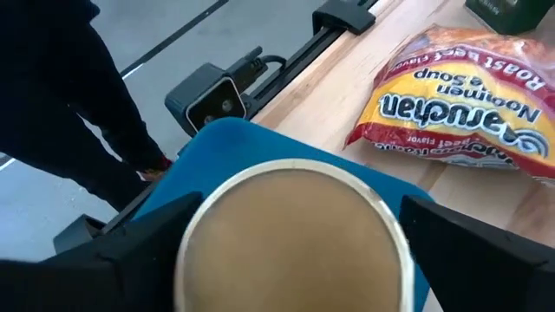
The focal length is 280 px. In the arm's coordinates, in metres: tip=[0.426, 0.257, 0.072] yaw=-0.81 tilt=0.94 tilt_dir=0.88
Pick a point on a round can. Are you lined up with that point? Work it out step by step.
Round can: pixel (290, 234)
Going straight down, the gripper lands at: (304, 204)
Error right in the image ≈ -0.002 m
Error up in the image ≈ -0.021 m
Image right, in the arm's axes = (cos(yaw), sin(yaw)) = (cos(-0.81), sin(-0.81)) = (0.689, -0.724)
Image up, in the arm's axes = (-sin(yaw), cos(yaw)) = (0.724, 0.689)
Move = error right × image right + error up × image up = -0.002 × (0.689, -0.724) + (-0.021) × (0.724, 0.689) = (-0.017, -0.013) m
Target = tip + move = (0.426, 0.257) + (-0.017, -0.013) = (0.409, 0.244) m
Distance to move = √((-0.017)² + (-0.013)²) = 0.021 m
Lined up (within 0.02 m)? 0.021 ≥ 0.02, so no
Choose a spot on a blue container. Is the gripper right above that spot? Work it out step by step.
Blue container: pixel (232, 144)
Going straight down, the gripper lands at: (304, 204)
Error right in the image ≈ -0.037 m
Error up in the image ≈ 0.042 m
Image right, in the arm's axes = (cos(yaw), sin(yaw)) = (cos(-0.81), sin(-0.81)) = (0.689, -0.724)
Image up, in the arm's axes = (-sin(yaw), cos(yaw)) = (0.724, 0.689)
Move = error right × image right + error up × image up = -0.037 × (0.689, -0.724) + 0.042 × (0.724, 0.689) = (0.005, 0.056) m
Target = tip + move = (0.426, 0.257) + (0.005, 0.056) = (0.431, 0.313) m
Distance to move = √(0.005² + 0.056²) = 0.056 m
Lined up (within 0.02 m)? 0.056 ≥ 0.02, so no
